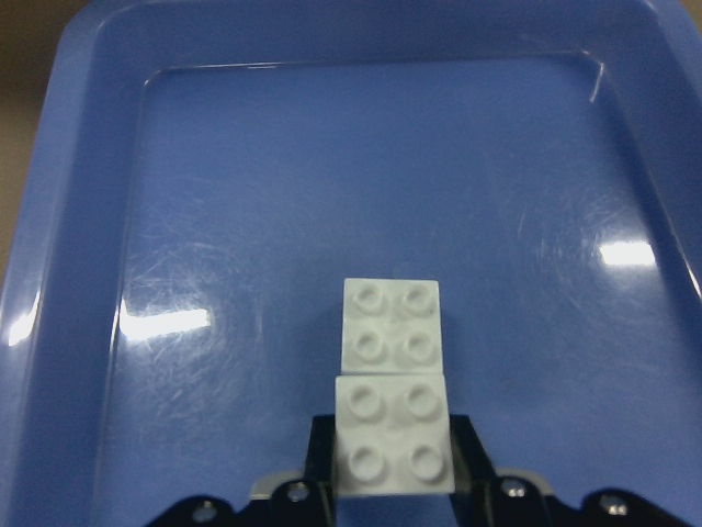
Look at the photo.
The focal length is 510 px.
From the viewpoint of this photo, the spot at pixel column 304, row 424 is 16.8cm away.
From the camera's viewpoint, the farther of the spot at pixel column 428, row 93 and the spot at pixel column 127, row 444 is the spot at pixel column 428, row 93.
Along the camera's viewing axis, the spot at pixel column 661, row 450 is 16.7cm out.
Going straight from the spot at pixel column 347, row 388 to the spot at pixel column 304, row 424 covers 3.2cm.
